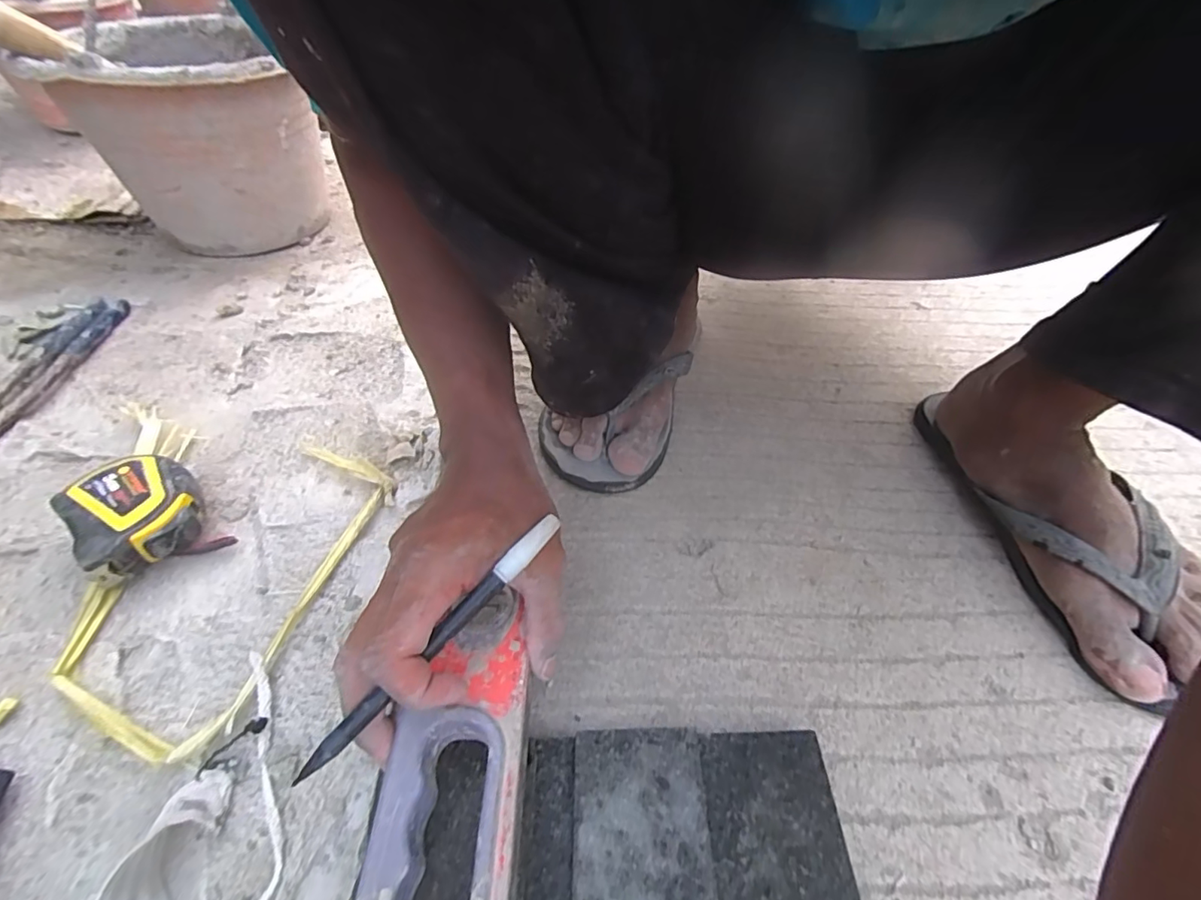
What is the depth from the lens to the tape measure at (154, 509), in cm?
35.4
